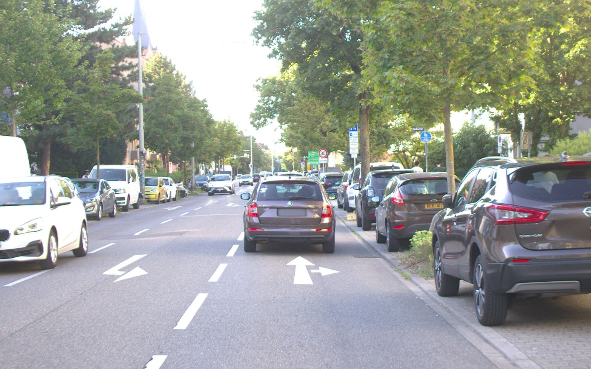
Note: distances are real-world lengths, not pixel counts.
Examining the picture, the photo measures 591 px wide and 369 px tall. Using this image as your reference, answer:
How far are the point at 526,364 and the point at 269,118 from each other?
71.2m

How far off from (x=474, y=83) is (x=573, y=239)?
26.1 feet

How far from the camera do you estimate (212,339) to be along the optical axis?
9464 mm

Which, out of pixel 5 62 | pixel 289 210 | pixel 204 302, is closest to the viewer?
pixel 204 302

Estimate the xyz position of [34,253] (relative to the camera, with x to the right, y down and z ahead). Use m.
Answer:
(-4.18, 1.16, 16.97)

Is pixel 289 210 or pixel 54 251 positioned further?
pixel 289 210

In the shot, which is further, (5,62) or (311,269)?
(5,62)

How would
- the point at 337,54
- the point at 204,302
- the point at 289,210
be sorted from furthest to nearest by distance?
the point at 337,54 → the point at 289,210 → the point at 204,302

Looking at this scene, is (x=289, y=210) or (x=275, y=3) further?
(x=275, y=3)

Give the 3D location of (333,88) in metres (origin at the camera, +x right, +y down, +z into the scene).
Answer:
(1.30, -2.97, 33.98)

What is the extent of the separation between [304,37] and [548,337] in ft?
75.5

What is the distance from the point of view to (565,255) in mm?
9344

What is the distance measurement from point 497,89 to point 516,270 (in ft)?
24.2

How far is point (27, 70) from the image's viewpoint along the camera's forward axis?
2901 cm

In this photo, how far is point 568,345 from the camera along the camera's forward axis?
898cm

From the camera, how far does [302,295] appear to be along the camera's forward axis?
12.9 m

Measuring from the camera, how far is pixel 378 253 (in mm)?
20352

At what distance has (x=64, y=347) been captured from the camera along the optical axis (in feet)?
29.9

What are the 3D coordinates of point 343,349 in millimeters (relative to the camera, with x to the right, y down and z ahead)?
(431, 1436, 9035)

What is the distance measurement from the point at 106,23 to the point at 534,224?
163 ft

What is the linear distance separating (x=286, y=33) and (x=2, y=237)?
57.8 ft

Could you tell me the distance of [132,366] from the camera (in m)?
8.10

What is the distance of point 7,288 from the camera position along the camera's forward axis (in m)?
14.2
